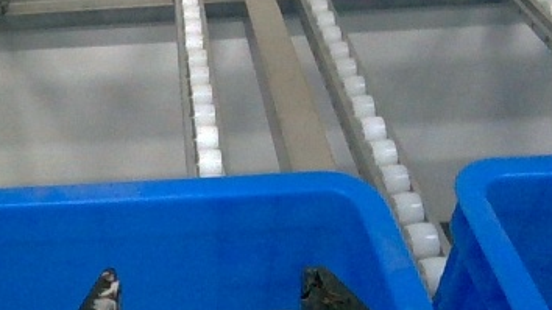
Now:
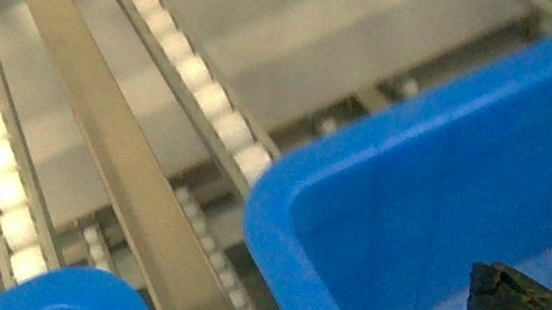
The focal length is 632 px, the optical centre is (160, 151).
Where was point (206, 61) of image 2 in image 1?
[385, 124]
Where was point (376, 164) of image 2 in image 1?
[548, 183]
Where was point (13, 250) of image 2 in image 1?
hidden
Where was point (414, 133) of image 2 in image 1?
out of view
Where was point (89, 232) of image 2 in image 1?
hidden
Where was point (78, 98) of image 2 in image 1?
[283, 114]
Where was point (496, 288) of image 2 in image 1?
on the gripper
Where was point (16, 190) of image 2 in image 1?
[213, 163]
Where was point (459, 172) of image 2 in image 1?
out of view
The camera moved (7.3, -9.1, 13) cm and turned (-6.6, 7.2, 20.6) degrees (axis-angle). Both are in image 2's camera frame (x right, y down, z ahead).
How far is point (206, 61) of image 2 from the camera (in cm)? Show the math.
Same point in image 1: (385, 124)
Lens distortion: small
Without the rotation = (385, 124) rotated by (6.6, -7.2, -20.6) degrees = (268, -9)
Parallax in y = -9 − 61 = -70 px
Pixels from centre = -9 − 151 = -160 px
Depth = (focal length × move down − pixels from centre × move ahead) ÷ parallax = (632 × (-9.1) − (-160) × 13) ÷ (-70) = (-5751.2 − (-2080)) ÷ (-70) = -3671.2 ÷ (-70) = 52.4 cm
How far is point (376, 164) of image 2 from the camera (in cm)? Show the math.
Same point in image 1: (548, 183)
Lens distortion: small
Without the rotation = (548, 183) rotated by (6.6, -7.2, -20.6) degrees = (426, -6)
Parallax in y = -6 − 164 = -170 px
Pixels from centre = -6 − 151 = -157 px
Depth = (focal length × move down − pixels from centre × move ahead) ÷ parallax = (632 × (-9.1) − (-157) × 13) ÷ (-170) = (-5751.2 − (-2041)) ÷ (-170) = -3710.2 ÷ (-170) = 21.8 cm
